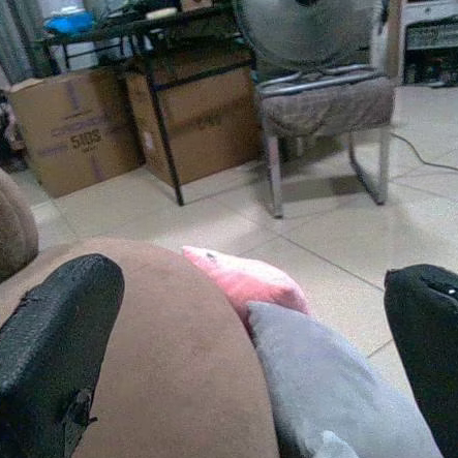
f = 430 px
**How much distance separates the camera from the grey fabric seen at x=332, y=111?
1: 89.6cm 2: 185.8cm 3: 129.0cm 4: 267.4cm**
3

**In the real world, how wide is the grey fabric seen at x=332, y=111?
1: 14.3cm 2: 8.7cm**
1

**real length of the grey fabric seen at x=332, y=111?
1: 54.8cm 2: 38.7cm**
2

